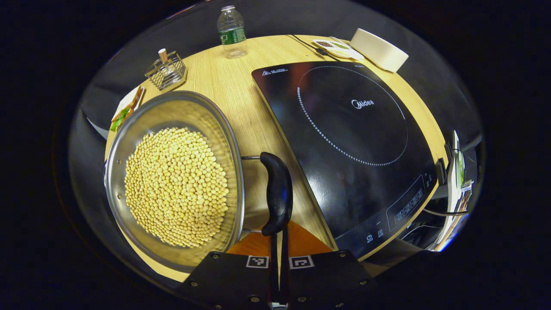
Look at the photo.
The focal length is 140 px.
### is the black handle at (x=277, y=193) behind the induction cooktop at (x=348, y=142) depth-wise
No

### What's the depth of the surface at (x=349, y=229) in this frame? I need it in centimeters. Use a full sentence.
The surface at (x=349, y=229) is at a depth of 11 centimeters.

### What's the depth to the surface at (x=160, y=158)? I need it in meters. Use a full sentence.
The surface at (x=160, y=158) lies at roughly 0.16 meters from the camera.

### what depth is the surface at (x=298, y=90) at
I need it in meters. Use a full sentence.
The surface at (x=298, y=90) appears at a camera distance of 0.15 meters.

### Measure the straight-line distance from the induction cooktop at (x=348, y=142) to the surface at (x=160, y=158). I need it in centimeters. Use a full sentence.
The direct distance between the induction cooktop at (x=348, y=142) and the surface at (x=160, y=158) works out to 26 centimeters.

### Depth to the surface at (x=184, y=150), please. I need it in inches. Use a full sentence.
The distance between the lens and the surface at (x=184, y=150) is 7 inches.

